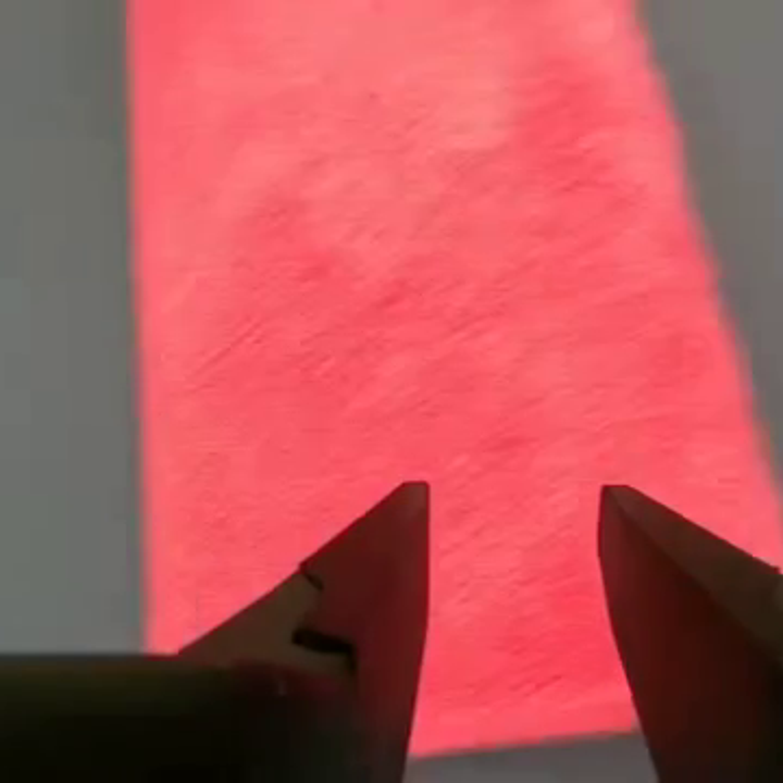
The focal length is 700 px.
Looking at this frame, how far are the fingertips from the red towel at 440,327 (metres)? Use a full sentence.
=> The gap between the jaw tips and the red towel at 440,327 is about 0.104 metres.
